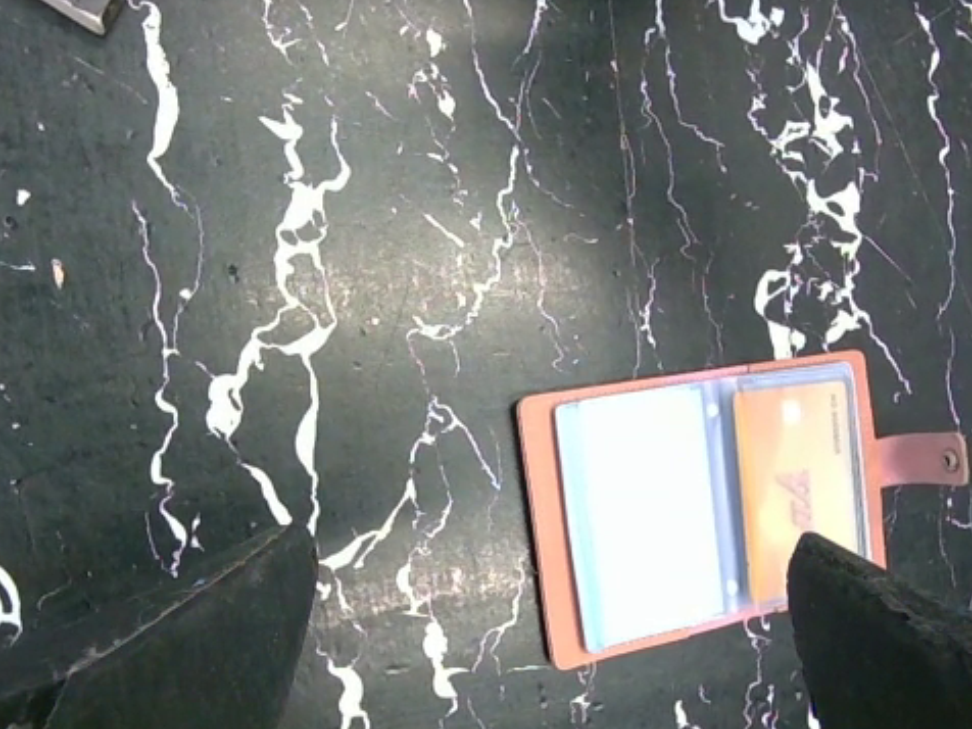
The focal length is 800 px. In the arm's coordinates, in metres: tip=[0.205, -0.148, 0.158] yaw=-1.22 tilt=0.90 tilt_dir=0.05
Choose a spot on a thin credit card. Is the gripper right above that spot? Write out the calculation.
Thin credit card: pixel (797, 442)
Where the gripper would land: (410, 489)
Offset right in the picture ≈ 0.156 m
Offset up in the picture ≈ 0.017 m
Picture right, in the arm's axes = (cos(yaw), sin(yaw)) = (cos(-1.22), sin(-1.22)) = (0.344, -0.939)
Picture up, in the arm's axes = (-sin(yaw), cos(yaw)) = (0.939, 0.344)
Move = offset right × picture right + offset up × picture up = 0.156 × (0.344, -0.939) + 0.017 × (0.939, 0.344) = (0.070, -0.141) m
New position = tip + move = (0.205, -0.148) + (0.070, -0.141) = (0.275, -0.289) m
Length of the move = √(0.070² + (-0.141)²) = 0.157 m
Lined up (within 0.02 m)? 0.157 ≥ 0.02, so no
